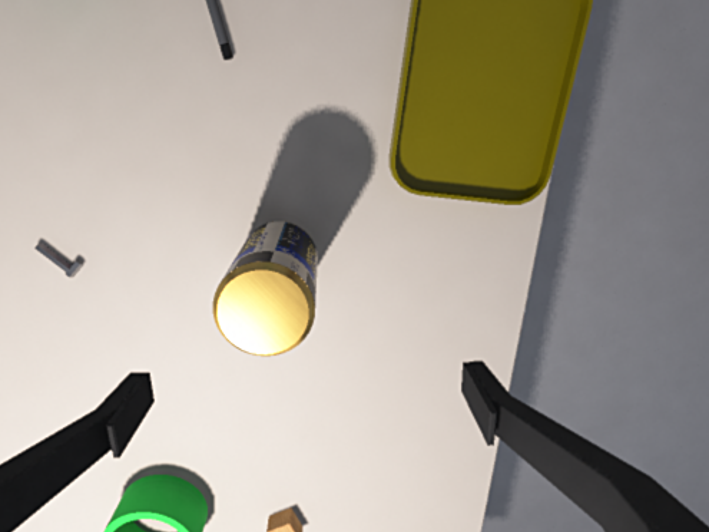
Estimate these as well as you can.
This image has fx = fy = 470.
Q: Does the can at pixel 268,291 appear closer to the camera than the hex key at pixel 60,261 in this picture?
A: Yes
Q: Is the block at pixel 284,529 at less than 30 centimeters from the camera?
A: No
Q: depth from camera for the tray at pixel 487,73
Report lengths in centimetres.
A: 37.1 centimeters
Q: Any idea how far the can at pixel 268,291 is from the hex key at pixel 60,261? Report lengths in centimetres.
A: 22.5 centimeters
Q: camera to the surface at 461,508 longer than camera to the surface at 155,148?
A: Yes
